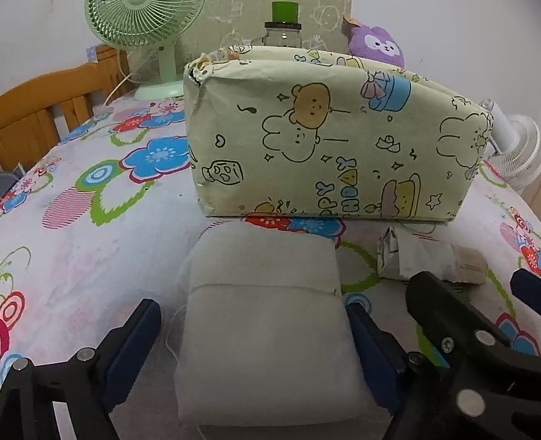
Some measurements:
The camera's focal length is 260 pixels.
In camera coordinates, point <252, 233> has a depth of 11.6 cm.
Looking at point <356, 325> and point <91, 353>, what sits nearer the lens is point <91, 353>.
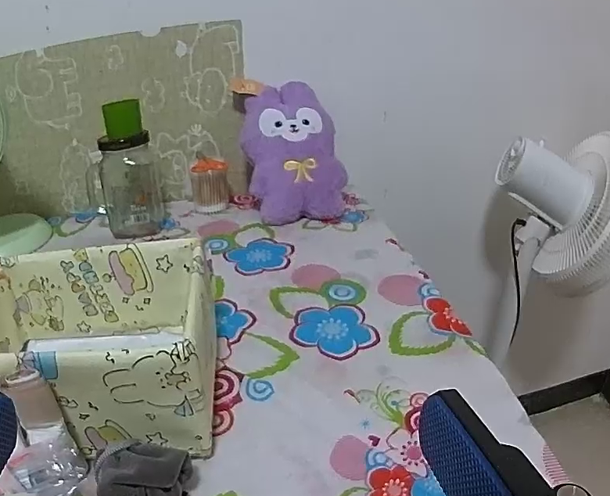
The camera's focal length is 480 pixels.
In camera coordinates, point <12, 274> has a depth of 36.8 cm.
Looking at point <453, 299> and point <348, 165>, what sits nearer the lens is point <348, 165>.
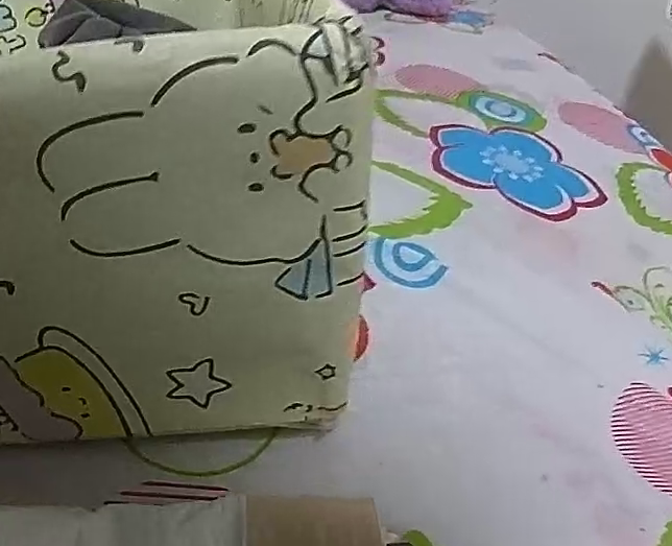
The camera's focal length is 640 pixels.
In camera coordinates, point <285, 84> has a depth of 9.7 cm.
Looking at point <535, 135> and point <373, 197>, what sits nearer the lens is point <373, 197>.
